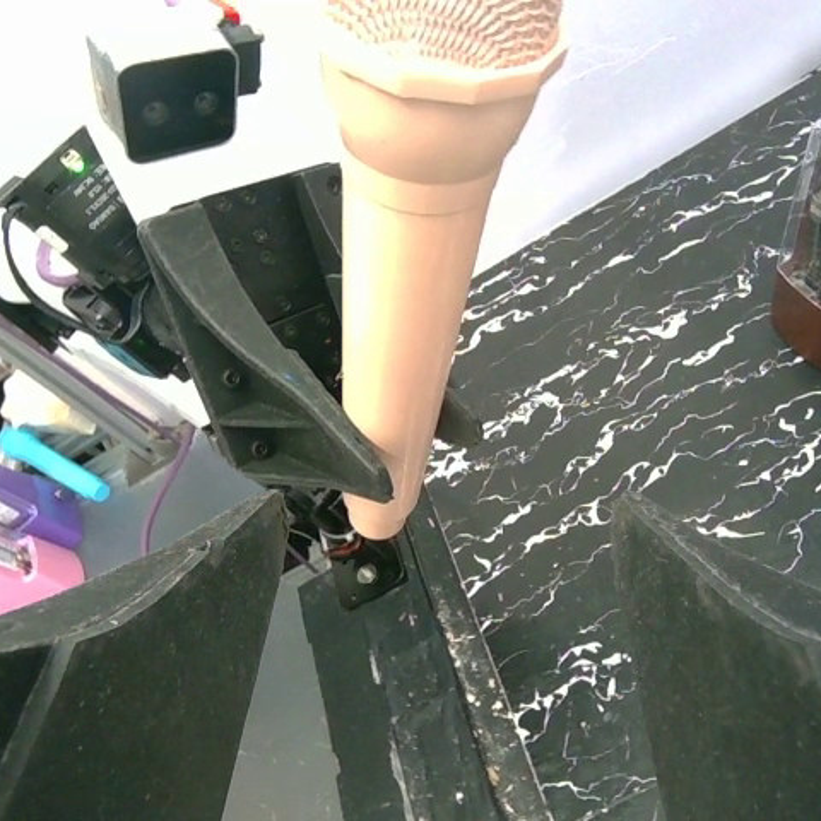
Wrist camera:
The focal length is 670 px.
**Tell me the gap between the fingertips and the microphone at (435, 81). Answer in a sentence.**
The gap from the gripper tips to the microphone at (435, 81) is around 8.5 cm.

